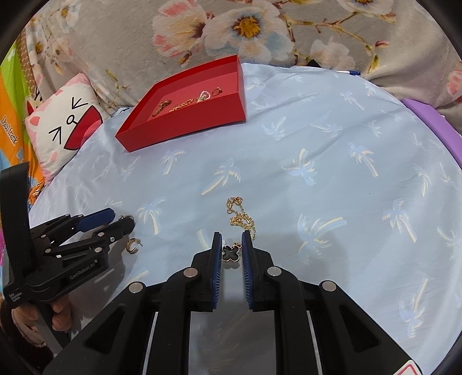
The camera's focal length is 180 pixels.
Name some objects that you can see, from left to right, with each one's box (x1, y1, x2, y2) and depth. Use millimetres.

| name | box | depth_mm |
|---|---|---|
| red box | [115, 55, 246, 152] | 360 |
| gold necklace | [222, 196, 256, 262] | 161 |

